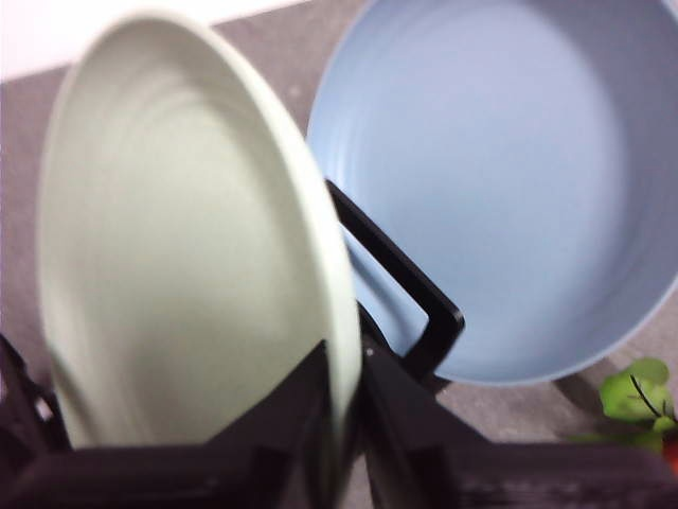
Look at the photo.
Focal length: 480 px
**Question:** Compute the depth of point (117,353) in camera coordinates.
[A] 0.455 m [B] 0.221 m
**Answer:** B

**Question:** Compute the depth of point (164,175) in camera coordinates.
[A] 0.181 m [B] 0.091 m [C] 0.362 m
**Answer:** A

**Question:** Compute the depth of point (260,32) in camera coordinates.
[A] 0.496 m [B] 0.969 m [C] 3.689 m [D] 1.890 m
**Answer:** A

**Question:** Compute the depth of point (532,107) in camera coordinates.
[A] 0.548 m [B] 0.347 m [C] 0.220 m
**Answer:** C

